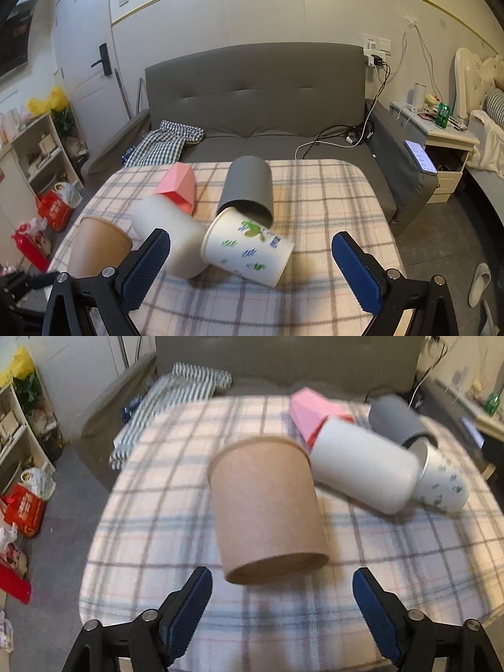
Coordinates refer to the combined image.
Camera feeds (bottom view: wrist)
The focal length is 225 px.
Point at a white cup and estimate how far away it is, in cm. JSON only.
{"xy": [362, 470], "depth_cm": 19.2}
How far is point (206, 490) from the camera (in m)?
0.230
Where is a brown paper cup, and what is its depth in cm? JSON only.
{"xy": [266, 506], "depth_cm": 13.2}
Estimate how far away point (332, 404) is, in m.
0.242
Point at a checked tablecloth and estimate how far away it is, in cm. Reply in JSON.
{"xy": [151, 538], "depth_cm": 19.2}
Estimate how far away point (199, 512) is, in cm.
21.3
